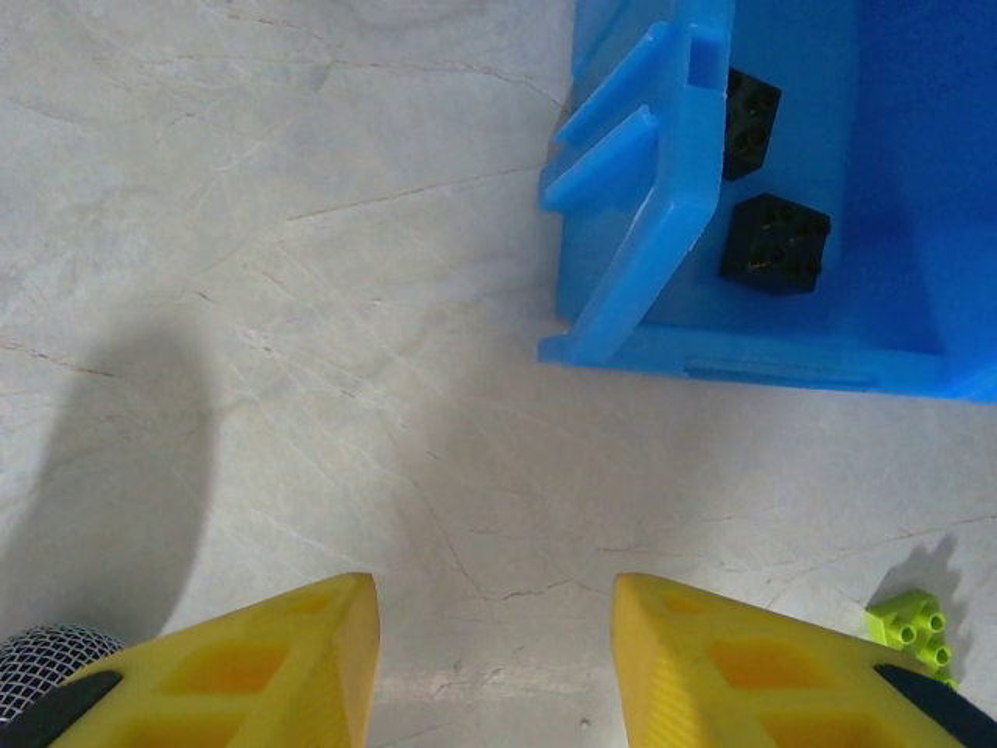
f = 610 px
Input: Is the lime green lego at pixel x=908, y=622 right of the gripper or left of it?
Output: right
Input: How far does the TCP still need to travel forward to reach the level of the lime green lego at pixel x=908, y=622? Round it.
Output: 13 centimetres
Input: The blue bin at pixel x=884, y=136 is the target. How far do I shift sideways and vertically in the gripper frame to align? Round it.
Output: 16 centimetres to the right, then 5 centimetres up
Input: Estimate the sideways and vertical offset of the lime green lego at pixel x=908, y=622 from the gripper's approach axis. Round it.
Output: 19 centimetres to the right, then 14 centimetres down
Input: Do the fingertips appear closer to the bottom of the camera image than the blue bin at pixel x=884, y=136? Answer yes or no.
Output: yes
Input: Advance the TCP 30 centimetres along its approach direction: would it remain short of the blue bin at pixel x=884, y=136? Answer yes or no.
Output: no
